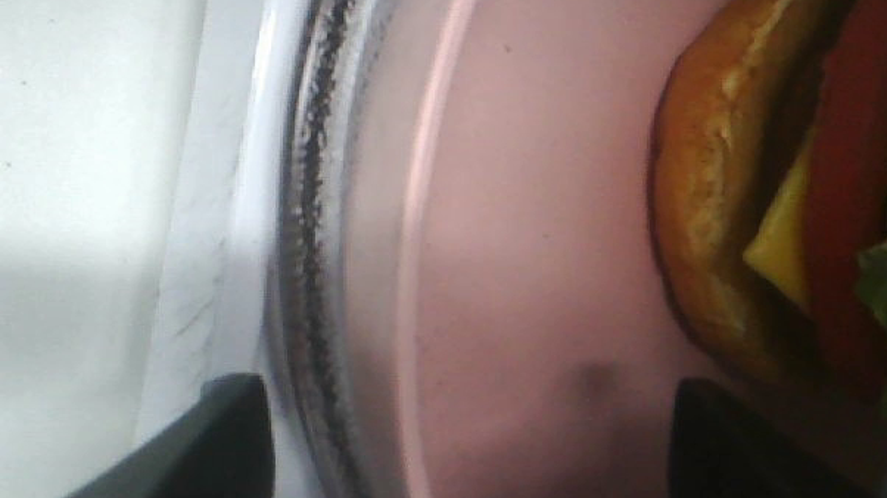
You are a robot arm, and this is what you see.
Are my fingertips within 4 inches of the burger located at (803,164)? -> Yep
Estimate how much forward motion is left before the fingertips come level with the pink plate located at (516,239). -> About 39 millimeters along the axis.
